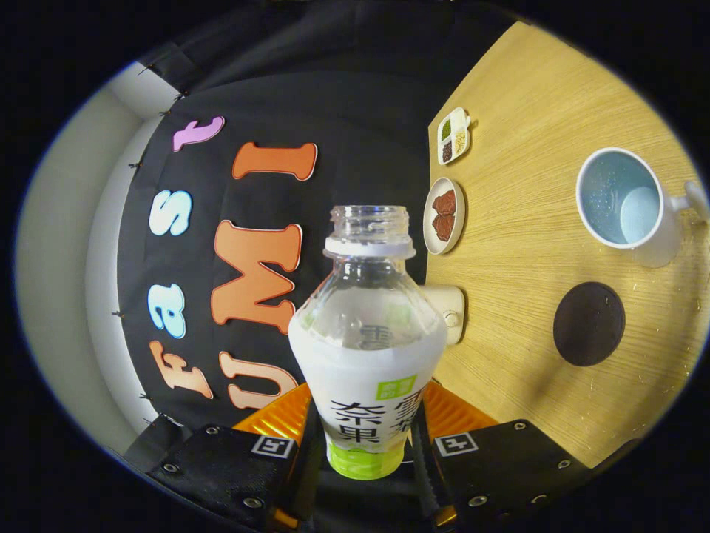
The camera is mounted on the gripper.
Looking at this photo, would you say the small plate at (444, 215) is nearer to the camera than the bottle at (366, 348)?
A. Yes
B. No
B.
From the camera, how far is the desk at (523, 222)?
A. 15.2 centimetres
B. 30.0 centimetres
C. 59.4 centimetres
B.
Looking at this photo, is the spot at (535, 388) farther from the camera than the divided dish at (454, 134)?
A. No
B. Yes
A.
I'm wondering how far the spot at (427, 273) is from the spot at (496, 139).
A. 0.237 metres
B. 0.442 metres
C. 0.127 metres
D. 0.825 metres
B.
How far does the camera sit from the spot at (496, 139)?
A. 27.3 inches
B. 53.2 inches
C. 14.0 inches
C.
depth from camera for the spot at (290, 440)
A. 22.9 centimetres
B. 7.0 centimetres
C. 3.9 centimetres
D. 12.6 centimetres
B.
